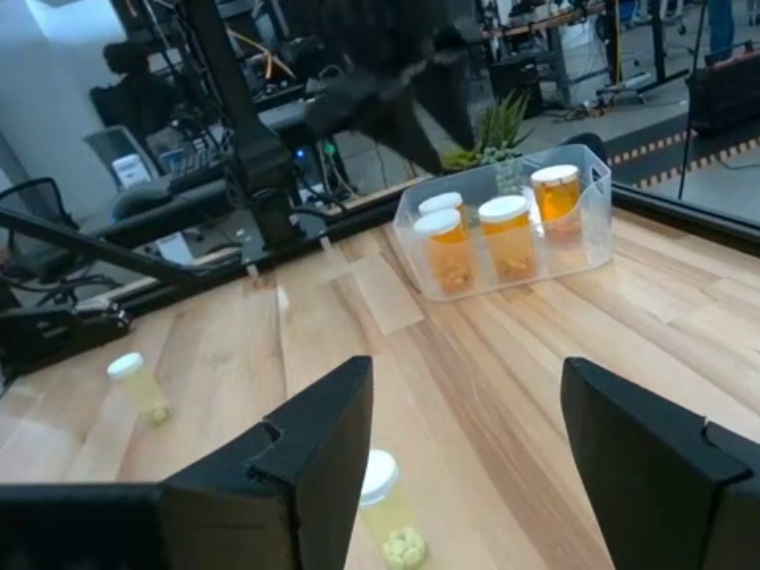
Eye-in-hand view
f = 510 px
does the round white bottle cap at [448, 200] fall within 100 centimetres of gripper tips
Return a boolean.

True

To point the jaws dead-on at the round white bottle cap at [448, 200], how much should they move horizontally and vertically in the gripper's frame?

Right: 1.2 centimetres, then down: 4.6 centimetres

